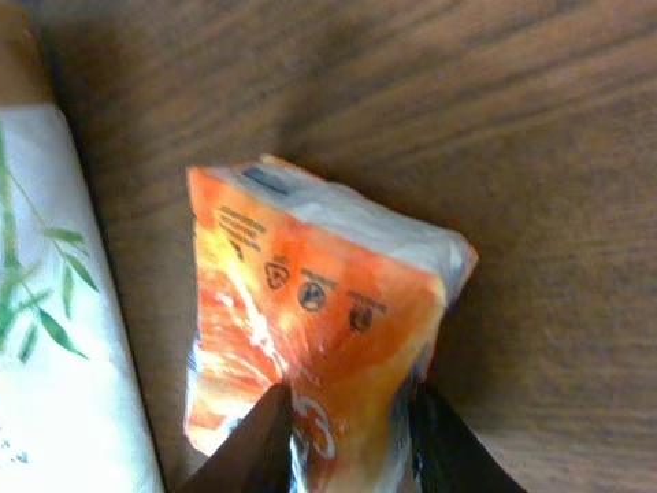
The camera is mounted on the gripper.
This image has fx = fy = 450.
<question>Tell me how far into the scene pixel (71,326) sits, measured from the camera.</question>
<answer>5.2 in</answer>
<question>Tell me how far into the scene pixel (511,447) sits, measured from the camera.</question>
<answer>3.6 in</answer>
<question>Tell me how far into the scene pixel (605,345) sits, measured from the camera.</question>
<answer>3.0 in</answer>
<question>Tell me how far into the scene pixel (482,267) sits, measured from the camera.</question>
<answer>3.3 in</answer>
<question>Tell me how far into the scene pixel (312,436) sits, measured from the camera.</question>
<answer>3.2 in</answer>
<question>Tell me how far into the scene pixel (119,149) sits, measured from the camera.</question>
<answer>5.3 in</answer>
